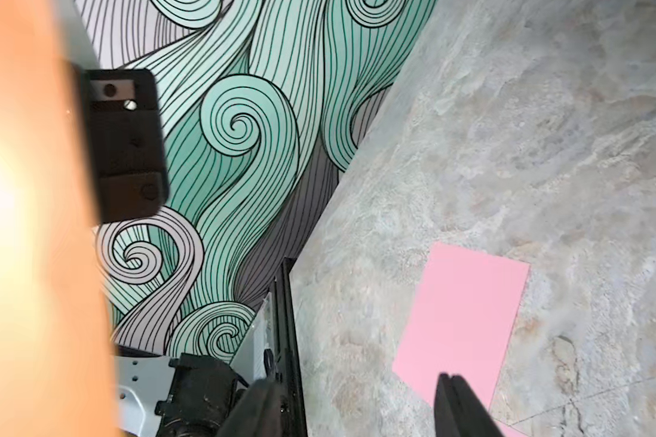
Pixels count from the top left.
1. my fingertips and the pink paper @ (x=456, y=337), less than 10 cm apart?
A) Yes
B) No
B)
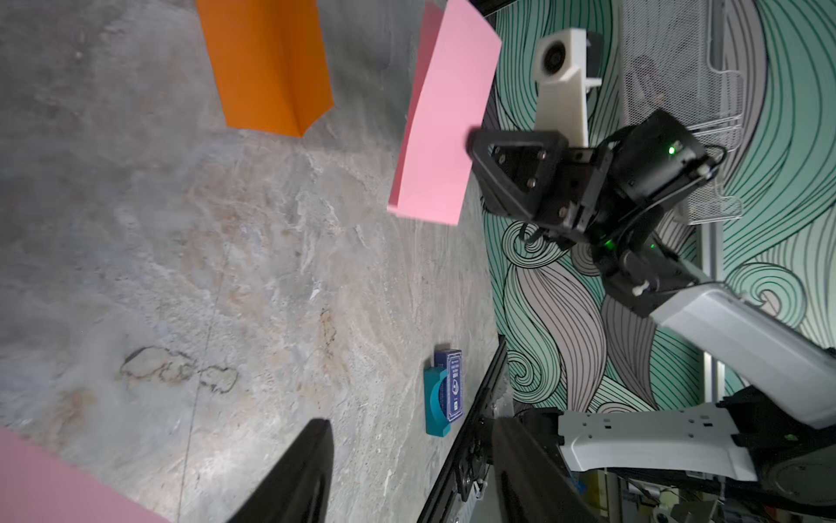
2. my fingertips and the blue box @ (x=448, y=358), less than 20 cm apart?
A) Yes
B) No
B)
